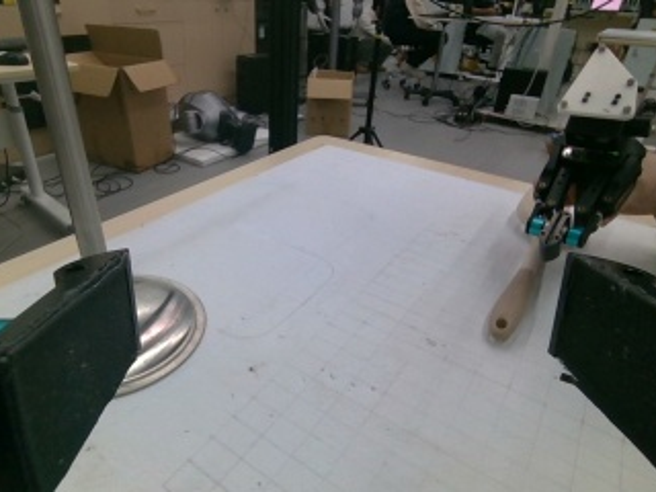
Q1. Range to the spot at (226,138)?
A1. approx. 248.1 centimeters

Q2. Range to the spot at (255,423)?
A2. approx. 28.9 centimeters

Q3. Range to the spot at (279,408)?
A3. approx. 30.0 centimeters

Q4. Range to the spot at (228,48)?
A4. approx. 307.3 centimeters

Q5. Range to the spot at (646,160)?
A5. approx. 43.4 centimeters

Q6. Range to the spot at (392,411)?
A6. approx. 30.6 centimeters

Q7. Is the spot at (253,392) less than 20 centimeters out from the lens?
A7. no

